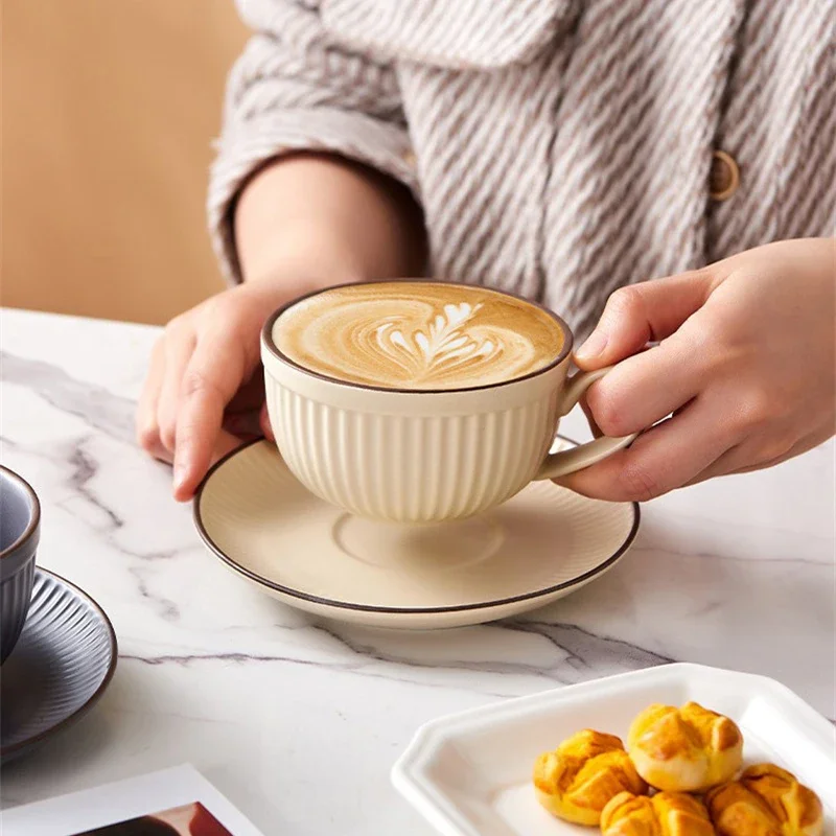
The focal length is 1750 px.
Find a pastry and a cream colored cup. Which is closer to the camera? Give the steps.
Pastry: at (584, 776), depth ≈ 49.4 cm
Cream colored cup: at (424, 438), depth ≈ 56.4 cm
Compare the depths: 49.4 < 56.4
Closer: pastry
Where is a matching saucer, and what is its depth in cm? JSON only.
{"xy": [404, 555], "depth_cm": 61.1}
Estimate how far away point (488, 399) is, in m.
0.560
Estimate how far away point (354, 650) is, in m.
0.573
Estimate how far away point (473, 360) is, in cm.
58.3
